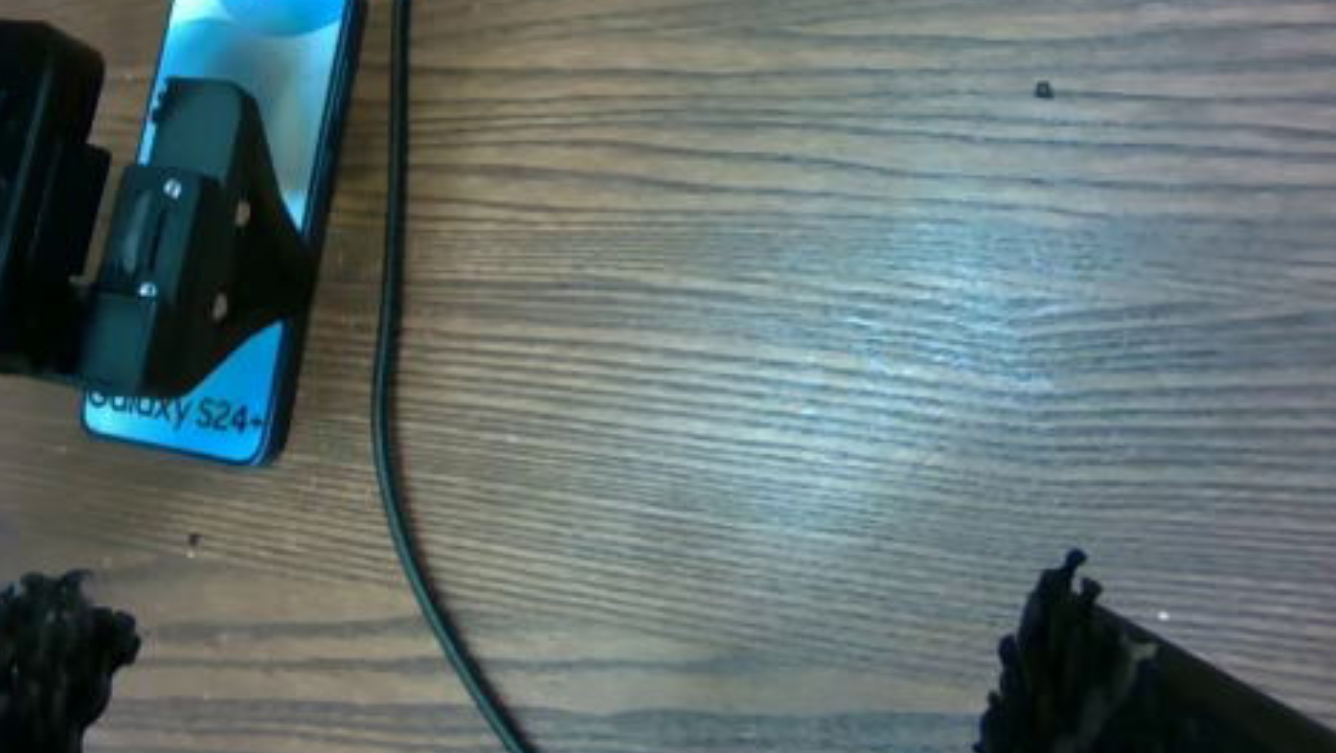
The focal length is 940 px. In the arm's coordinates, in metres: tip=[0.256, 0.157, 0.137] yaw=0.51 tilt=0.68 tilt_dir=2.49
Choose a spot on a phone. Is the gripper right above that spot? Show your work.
Phone: pixel (262, 33)
Where the gripper would land: (747, 536)
Offset right in the image ~ -0.149 m
Offset up in the image ~ 0.154 m
Image right, in the arm's axes = (cos(yaw), sin(yaw)) = (cos(0.51), sin(0.51)) = (0.873, 0.488)
Image up, in the arm's axes = (-sin(yaw), cos(yaw)) = (-0.488, 0.873)
Move = offset right * image right + offset up * image up = -0.149 * (0.873, 0.488) + 0.154 * (-0.488, 0.873) = (-0.205, 0.062) m
New position = tip + move = (0.256, 0.157) + (-0.205, 0.062) = (0.051, 0.219) m
Length of the move = sqrt((-0.205)**2 + 0.062**2) = 0.214 m
Lined up (within 0.02 m)? 0.214 >= 0.02, so no
